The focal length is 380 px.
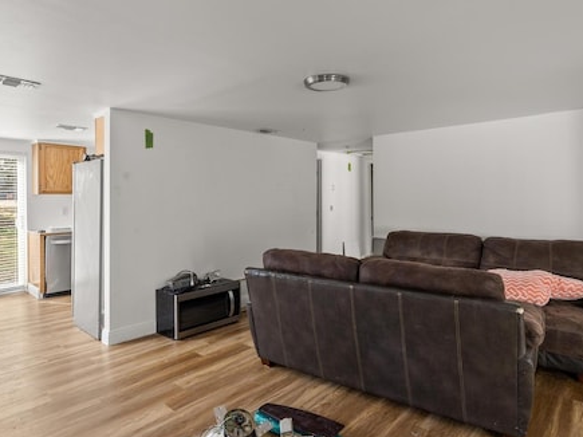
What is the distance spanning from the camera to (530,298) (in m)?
2.90

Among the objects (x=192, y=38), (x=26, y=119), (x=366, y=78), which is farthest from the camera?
(x=26, y=119)

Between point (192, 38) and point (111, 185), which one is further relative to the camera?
point (111, 185)

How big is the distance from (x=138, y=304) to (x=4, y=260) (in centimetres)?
322

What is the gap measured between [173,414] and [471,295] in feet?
6.37

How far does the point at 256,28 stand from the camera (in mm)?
1858

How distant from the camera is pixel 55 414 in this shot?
2.54 metres

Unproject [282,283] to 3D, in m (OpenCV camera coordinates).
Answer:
(-0.06, 0.47, 2.80)

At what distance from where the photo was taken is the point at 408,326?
2.22m

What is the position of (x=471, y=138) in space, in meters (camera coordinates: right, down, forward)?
(2.11, -0.93, 4.28)

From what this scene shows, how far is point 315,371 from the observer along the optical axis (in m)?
2.82

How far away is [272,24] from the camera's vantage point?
5.94 feet

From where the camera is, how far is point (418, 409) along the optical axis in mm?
2461

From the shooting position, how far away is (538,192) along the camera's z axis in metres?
3.83

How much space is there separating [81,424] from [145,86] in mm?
2277

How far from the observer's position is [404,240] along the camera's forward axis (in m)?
4.49

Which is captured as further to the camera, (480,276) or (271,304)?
(271,304)

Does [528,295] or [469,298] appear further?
[528,295]

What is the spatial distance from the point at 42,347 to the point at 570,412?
13.9ft

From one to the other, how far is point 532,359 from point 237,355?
2291mm

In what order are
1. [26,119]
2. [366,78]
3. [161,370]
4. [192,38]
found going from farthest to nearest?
[26,119], [161,370], [366,78], [192,38]

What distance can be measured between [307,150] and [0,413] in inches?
173

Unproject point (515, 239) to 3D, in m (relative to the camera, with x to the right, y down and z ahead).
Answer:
(2.34, 0.21, 3.84)
